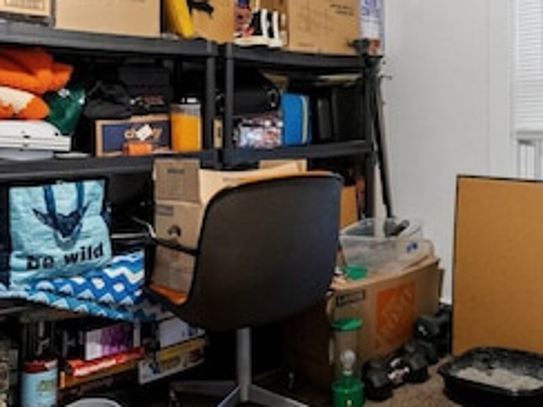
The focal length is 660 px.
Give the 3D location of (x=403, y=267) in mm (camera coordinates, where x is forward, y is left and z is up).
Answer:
(3167, -649, -306)

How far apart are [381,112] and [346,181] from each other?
1.46 ft

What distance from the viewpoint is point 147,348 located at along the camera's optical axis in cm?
297

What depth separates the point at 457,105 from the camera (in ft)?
10.7

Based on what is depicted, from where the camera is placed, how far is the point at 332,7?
3.32m

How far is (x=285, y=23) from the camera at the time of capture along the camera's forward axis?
3214 millimetres

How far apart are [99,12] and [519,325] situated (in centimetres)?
219

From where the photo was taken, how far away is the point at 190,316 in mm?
2362

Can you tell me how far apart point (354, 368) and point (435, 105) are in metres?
1.40

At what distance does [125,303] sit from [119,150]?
60cm

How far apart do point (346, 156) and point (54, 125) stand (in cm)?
151

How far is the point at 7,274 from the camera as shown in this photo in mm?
2587

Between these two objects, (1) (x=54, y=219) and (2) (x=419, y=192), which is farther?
(2) (x=419, y=192)

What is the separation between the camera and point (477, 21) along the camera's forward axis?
312 centimetres

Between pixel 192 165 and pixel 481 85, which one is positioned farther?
pixel 481 85

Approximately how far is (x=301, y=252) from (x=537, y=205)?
1.17 m

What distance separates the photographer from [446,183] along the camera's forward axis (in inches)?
132

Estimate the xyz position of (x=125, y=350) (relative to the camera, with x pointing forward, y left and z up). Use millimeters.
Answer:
(2906, 555, -578)

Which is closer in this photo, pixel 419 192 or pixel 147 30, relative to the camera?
pixel 147 30

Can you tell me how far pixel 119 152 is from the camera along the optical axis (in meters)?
2.79

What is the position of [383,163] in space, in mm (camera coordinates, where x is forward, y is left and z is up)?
(3574, -626, 224)
